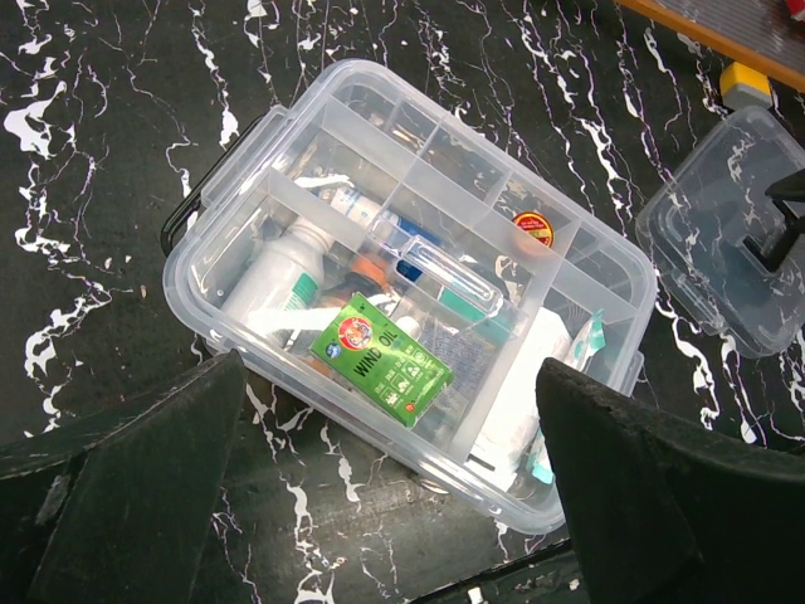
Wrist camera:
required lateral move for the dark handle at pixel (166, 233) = Left.
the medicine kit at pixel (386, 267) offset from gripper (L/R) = 2 millimetres left.
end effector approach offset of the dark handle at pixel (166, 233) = 163 millimetres.
